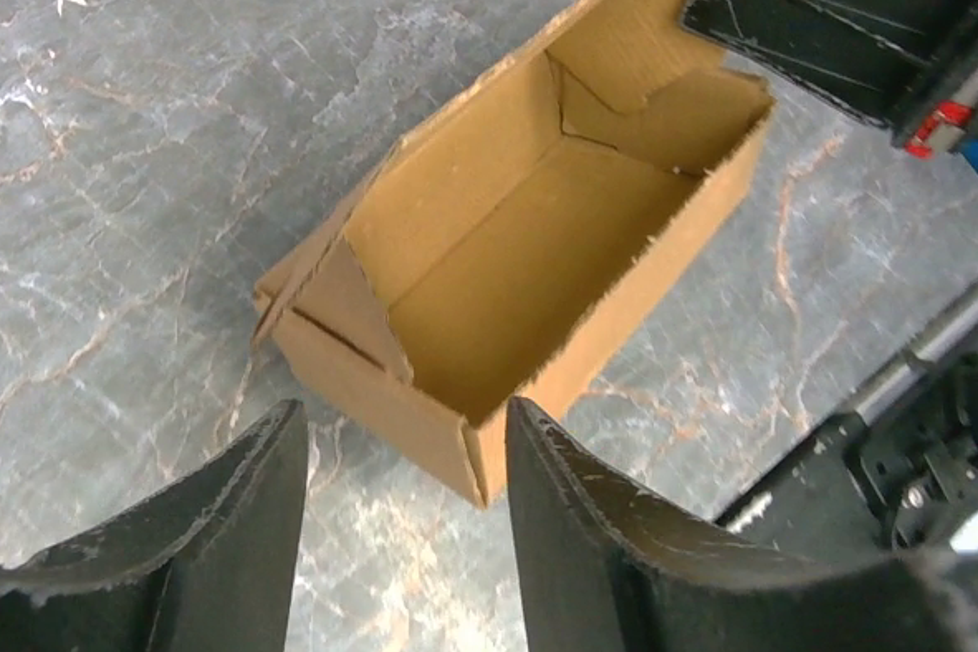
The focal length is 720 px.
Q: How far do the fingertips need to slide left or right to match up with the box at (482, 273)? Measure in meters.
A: 0.032 meters right.
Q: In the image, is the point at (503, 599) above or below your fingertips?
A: Below.
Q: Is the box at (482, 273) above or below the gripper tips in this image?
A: Above.
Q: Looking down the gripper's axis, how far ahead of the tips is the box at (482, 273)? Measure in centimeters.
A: 12.9 centimeters.
